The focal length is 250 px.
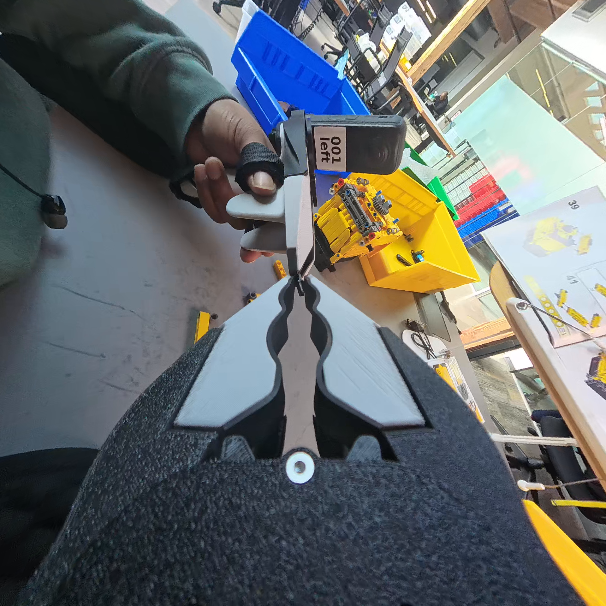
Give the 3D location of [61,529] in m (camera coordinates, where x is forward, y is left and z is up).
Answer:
(0.116, 0.110, -0.104)

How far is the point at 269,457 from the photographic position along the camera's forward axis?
204mm

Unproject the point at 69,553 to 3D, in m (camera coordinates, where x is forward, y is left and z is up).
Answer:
(0.044, 0.040, -0.043)

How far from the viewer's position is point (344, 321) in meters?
0.099

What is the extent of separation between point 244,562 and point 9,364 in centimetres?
18.5

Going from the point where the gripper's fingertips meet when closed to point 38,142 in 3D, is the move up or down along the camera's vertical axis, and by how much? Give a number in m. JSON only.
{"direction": "up", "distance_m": 0.106}

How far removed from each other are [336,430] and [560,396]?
0.372m

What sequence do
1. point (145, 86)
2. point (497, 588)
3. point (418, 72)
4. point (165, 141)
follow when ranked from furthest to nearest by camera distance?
point (418, 72), point (165, 141), point (145, 86), point (497, 588)

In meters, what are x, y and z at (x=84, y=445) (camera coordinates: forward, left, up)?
(0.146, 0.126, -0.082)

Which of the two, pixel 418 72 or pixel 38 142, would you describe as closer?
pixel 38 142

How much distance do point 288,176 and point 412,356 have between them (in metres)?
0.135

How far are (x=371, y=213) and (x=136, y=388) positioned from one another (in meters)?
0.322

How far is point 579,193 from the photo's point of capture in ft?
1.084

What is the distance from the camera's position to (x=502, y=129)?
4329 mm

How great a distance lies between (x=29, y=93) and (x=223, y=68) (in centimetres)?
36.7

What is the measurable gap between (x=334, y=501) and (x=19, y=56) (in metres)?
0.392

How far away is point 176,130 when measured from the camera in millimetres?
236

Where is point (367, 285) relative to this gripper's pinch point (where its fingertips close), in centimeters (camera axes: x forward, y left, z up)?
(28.6, -11.1, 1.6)

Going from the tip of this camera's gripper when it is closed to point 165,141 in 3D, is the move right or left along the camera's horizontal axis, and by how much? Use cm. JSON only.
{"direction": "left", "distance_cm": 13.7}

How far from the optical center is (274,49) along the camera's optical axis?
0.444 m

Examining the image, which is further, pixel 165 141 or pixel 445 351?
pixel 445 351

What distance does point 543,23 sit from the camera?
183.85 inches

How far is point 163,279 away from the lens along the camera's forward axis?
0.218m

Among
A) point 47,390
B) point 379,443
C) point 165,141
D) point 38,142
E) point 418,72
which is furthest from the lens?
point 418,72

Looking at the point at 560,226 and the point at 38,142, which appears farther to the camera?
the point at 560,226

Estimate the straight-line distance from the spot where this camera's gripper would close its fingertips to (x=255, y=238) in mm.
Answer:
70

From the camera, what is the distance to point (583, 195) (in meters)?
0.328
